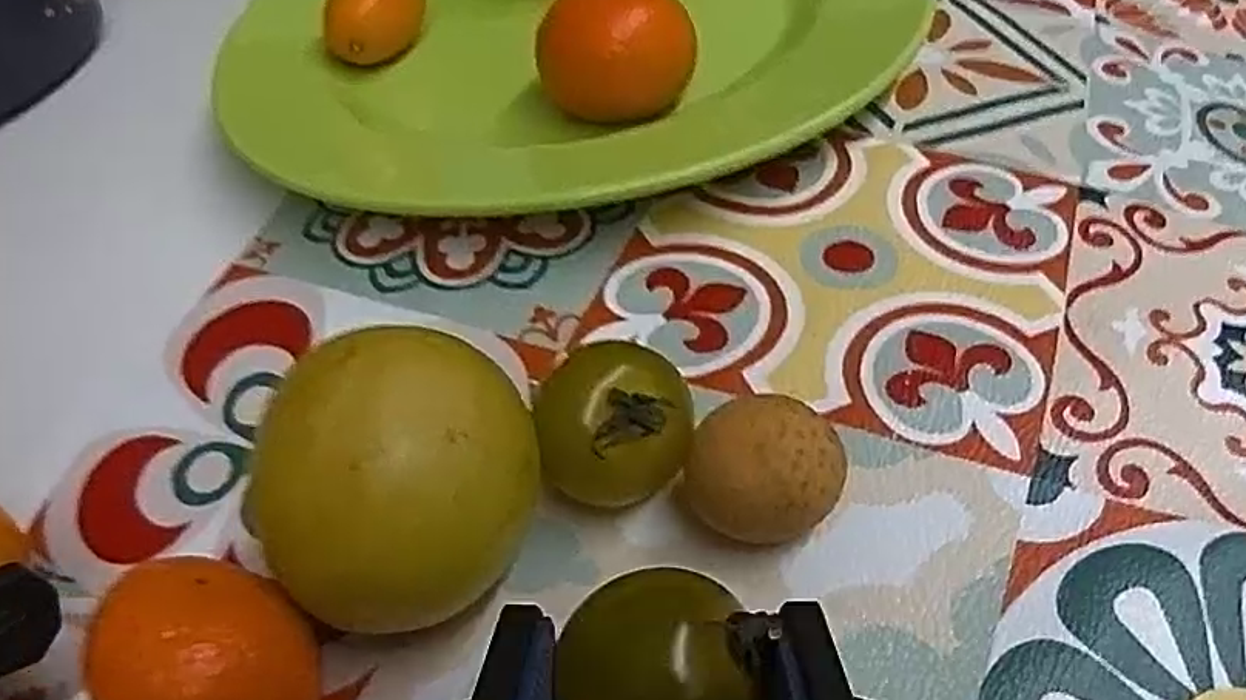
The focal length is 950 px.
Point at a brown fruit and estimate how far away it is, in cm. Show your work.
Pixel: (767, 467)
Edge pixels: (688, 447), (841, 496)
Size in pixels = sqrt((841 - 688)**2 + (496 - 447)**2) = 161 px
Real size ~ 2.7 cm
Distance = focal length * real size / size in pixels = 950 * 2.7 / 161 = 15.9 cm
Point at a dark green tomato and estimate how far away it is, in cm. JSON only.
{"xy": [660, 673], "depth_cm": 11.1}
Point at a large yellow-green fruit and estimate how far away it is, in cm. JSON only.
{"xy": [392, 477], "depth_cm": 13.7}
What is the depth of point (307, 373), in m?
0.145
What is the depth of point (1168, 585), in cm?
15.3
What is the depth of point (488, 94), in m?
0.258
